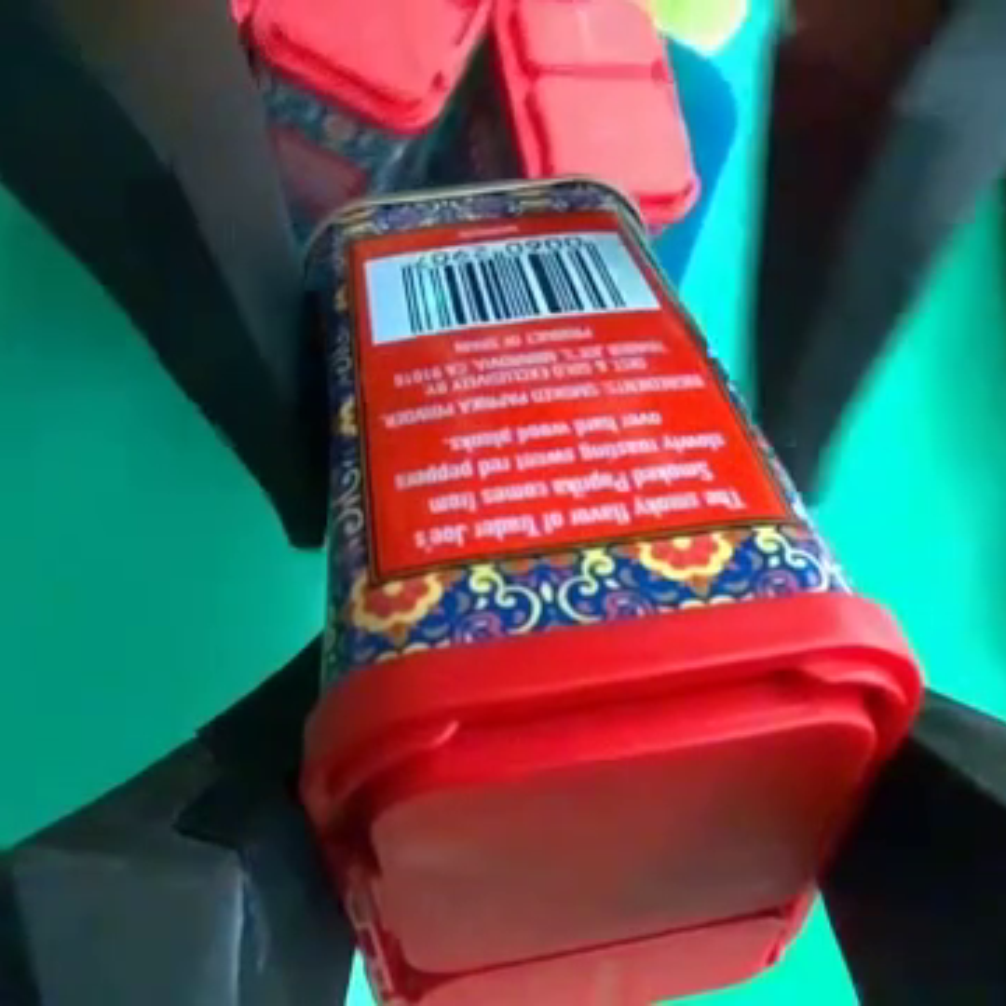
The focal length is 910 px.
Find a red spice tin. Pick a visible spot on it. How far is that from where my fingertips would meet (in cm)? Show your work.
Where the fingertips would meet: pixel (582, 661), depth ≈ 10.9 cm
Red spice tin: pixel (610, 722), depth ≈ 6.4 cm
Forward = object depth − fingertip depth = 6.4 − 10.9 = -4.5 cm
Right of the fingertips ≈ -0.2 cm
Down from the fingertips ≈ -0.3 cm
Straight-line distance = √(forward² + right² + down²) = √((-4.5)² + (-0.2)² + (-0.3)²) = 4.5 cm
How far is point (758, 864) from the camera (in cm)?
8.0
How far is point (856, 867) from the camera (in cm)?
8.3
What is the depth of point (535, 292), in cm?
9.5
